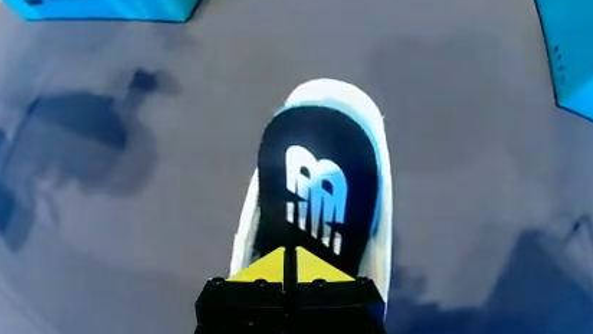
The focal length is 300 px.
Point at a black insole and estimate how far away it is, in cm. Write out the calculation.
Location: (318, 161)
Endpoints: (258, 175), (376, 198)
Apparent size = √((376 - 258)² + (198 - 175)²) = 120 px
Actual size ≈ 5.7 cm
Distance from the camera = focal length × actual size / apparent size = 300 × 5.7 / 120 = 14.2 cm
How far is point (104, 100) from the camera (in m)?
0.27
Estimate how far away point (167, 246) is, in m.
0.23
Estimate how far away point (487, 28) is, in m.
0.27
